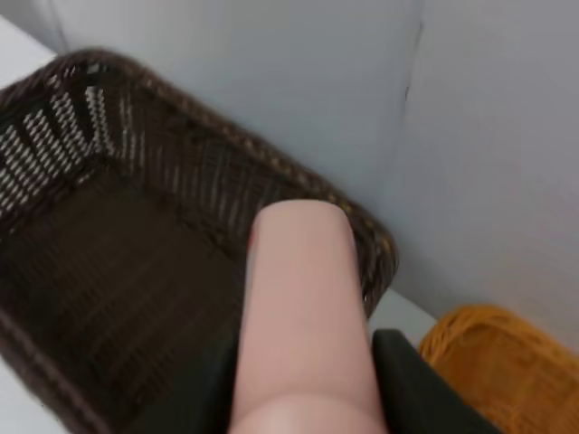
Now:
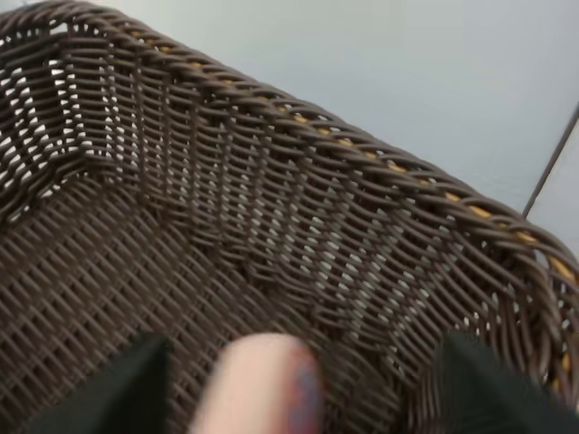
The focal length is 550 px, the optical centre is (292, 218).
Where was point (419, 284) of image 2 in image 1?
hidden
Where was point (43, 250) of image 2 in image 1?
[78, 220]
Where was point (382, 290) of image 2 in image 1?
hidden
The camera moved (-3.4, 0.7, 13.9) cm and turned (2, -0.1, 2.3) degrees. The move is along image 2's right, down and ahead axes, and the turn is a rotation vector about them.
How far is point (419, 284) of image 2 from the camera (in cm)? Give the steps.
Match in image 1: hidden, so can't triangulate
Estimated depth ≈ 23.3 cm
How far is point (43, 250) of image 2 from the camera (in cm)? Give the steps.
Match in image 1: (78, 220)
Lens distortion: small
Without the rotation = (78, 220) rotated by (-2, 0.1, -2.3) degrees = (80, 248)
Disparity in x = 80 - 43 = 37 px
Pixels from centre = 80 - 292 = -212 px
Depth = (focal length * move right - pixels from centre * move ahead) / disparity = (550 * (-3.4) - (-212) * 13.9) / 37 = (-1870 - (-2946.8)) / 37 = 1076.8 / 37 = 29.1 cm
